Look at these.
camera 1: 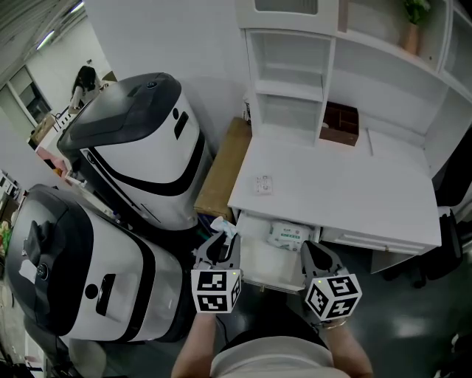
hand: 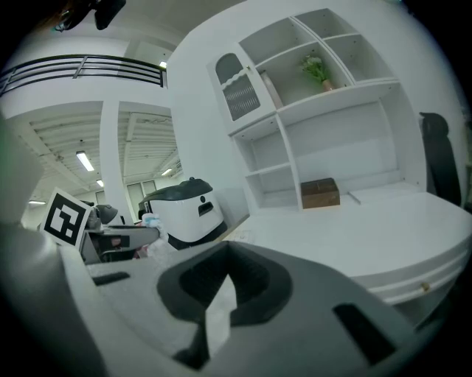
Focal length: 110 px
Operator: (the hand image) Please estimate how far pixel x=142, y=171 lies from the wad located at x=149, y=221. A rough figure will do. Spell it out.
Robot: Five thousand one hundred sixty-eight millimetres
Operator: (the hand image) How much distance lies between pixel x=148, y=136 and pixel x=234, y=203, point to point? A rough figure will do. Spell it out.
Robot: Two thousand four hundred seventy-four millimetres
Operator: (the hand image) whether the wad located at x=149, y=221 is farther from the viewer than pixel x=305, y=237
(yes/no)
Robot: No
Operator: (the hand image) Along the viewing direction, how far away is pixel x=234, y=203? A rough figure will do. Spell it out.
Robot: One thousand eighteen millimetres
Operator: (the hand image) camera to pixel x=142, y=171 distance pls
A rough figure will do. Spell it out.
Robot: Three thousand eight hundred forty-two millimetres
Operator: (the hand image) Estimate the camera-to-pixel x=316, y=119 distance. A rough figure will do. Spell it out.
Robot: Five hundred twenty-one millimetres
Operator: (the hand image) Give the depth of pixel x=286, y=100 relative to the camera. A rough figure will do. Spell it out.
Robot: Five hundred sixty-eight millimetres
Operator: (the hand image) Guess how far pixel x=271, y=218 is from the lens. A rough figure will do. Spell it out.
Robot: Five hundred thirty-four millimetres
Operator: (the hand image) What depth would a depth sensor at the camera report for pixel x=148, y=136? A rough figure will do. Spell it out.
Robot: One thousand nine hundred eighty-eight millimetres
